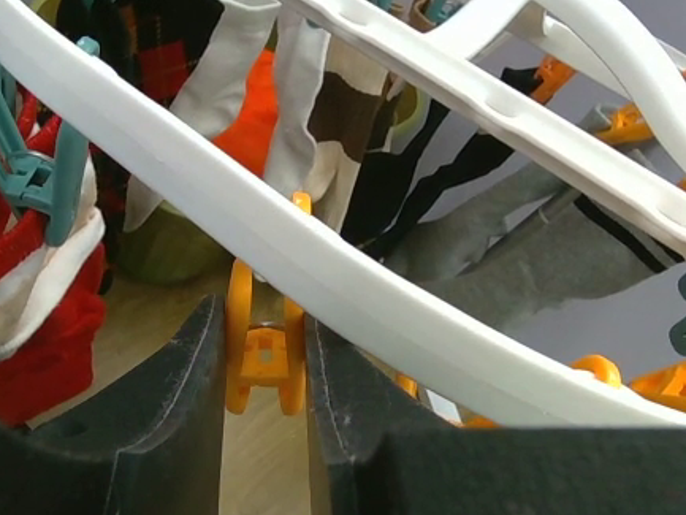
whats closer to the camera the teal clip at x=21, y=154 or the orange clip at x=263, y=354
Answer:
orange clip
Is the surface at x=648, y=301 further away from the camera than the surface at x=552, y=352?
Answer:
no
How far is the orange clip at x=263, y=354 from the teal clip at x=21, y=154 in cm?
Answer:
12.1
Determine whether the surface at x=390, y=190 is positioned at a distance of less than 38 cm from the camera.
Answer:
no
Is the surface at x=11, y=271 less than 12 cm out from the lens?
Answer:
no
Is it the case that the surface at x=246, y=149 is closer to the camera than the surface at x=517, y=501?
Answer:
no
